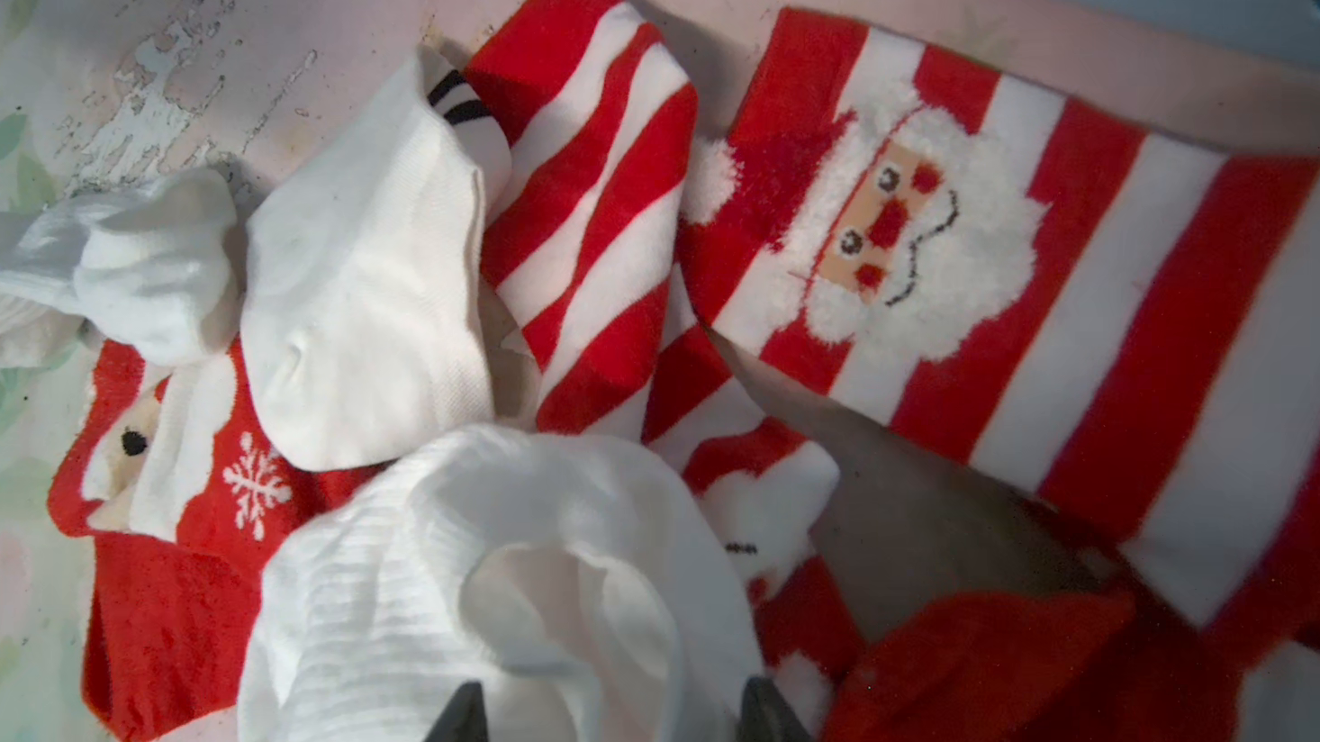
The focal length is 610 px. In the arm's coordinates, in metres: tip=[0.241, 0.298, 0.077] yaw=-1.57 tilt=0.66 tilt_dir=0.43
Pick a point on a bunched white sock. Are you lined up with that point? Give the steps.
Bunched white sock: pixel (474, 592)
Spot straight below the gripper: (601, 704)
Error right in the image ≈ -0.020 m
Error up in the image ≈ 0.015 m
Image right, in the arm's axes = (cos(yaw), sin(yaw)) = (cos(-1.57), sin(-1.57)) = (0.001, -1.000)
Image up, in the arm's axes = (-sin(yaw), cos(yaw)) = (1.000, 0.001)
Move = error right × image right + error up × image up = -0.020 × (0.001, -1.000) + 0.015 × (1.000, 0.001) = (0.015, 0.020) m
Goal = tip + move = (0.241, 0.298) + (0.015, 0.020) = (0.256, 0.318) m
Distance to move = √(0.015² + 0.020²) = 0.025 m
Lined up (within 0.02 m)? 0.025 ≥ 0.02, so no
